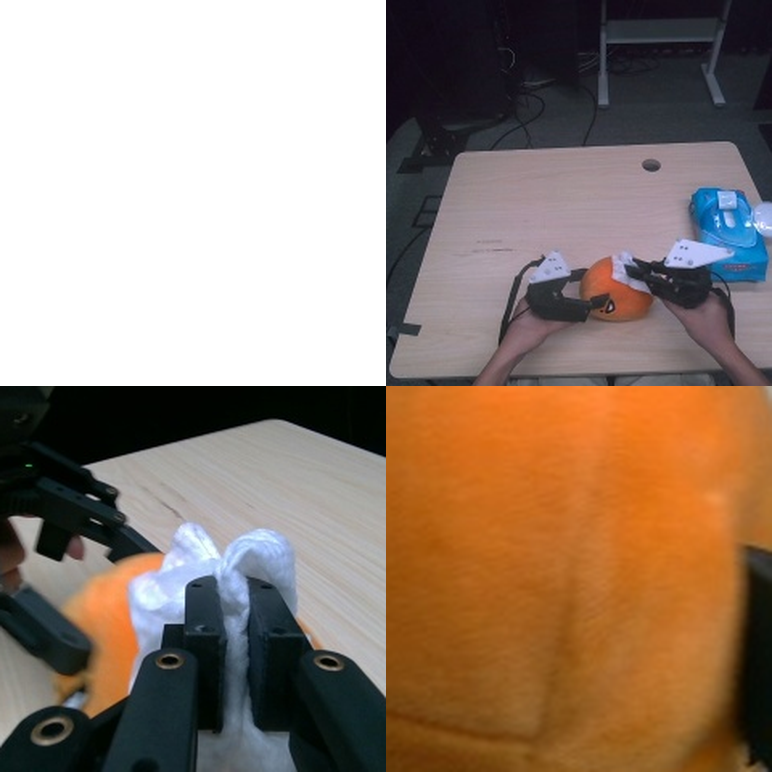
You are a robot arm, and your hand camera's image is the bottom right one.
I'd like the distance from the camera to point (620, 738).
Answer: 8.0 centimetres
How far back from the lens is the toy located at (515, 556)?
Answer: 7.5 centimetres
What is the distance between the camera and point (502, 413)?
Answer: 7.6 centimetres
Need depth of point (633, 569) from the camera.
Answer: 7.9 centimetres
